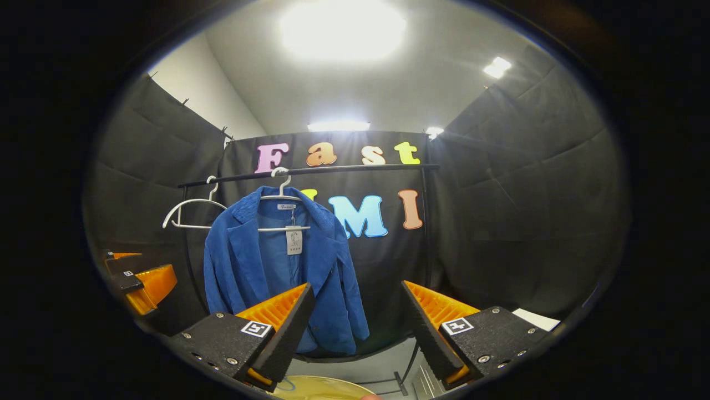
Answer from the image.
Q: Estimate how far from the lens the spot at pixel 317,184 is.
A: 1165 millimetres
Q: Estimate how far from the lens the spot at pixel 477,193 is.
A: 803 millimetres
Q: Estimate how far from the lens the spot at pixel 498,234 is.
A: 631 millimetres
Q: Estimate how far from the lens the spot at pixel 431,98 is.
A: 2176 millimetres
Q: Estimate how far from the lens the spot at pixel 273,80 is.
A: 1683 millimetres
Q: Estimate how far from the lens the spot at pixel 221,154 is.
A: 1169 millimetres
